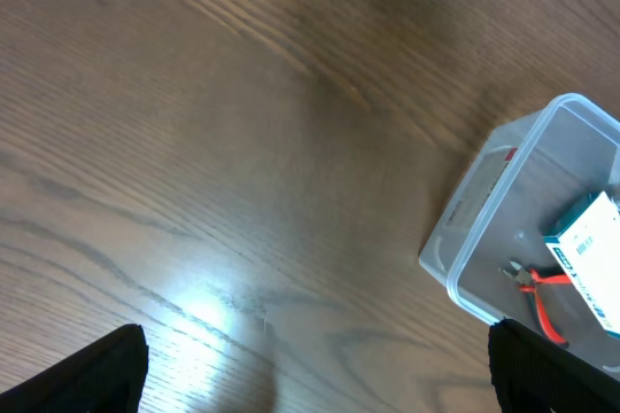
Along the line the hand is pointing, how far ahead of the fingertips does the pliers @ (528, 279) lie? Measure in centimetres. 24.4 centimetres
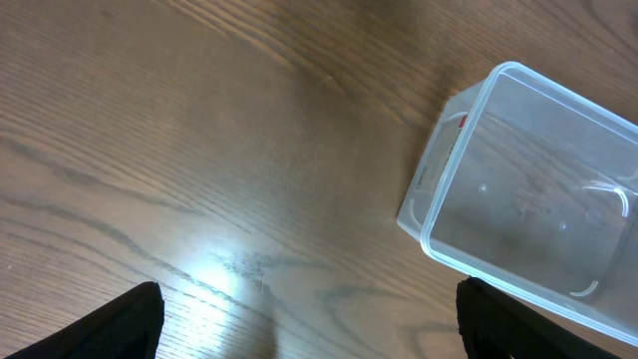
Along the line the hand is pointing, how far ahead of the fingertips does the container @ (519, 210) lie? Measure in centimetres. 26.2 centimetres
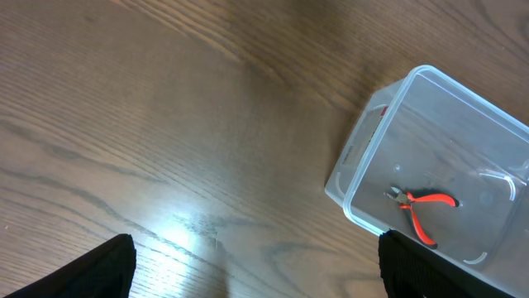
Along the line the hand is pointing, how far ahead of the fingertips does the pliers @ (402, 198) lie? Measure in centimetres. 24.5 centimetres
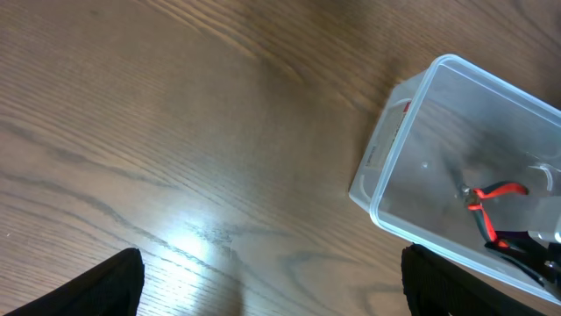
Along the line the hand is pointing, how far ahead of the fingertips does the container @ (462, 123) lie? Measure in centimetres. 29.6 centimetres
